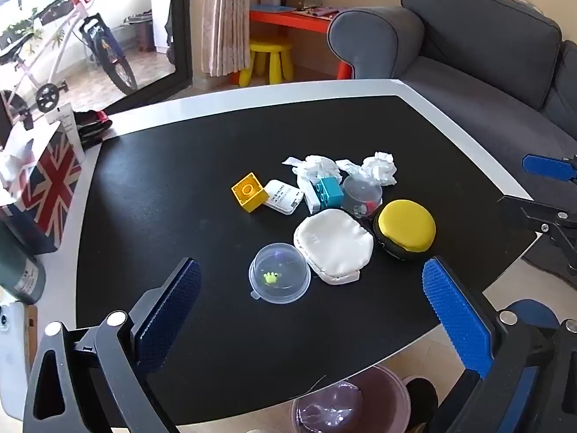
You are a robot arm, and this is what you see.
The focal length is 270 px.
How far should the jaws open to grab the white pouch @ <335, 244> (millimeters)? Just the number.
79
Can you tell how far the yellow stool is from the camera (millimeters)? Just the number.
1329
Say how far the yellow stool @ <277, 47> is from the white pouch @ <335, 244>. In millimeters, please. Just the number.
1363
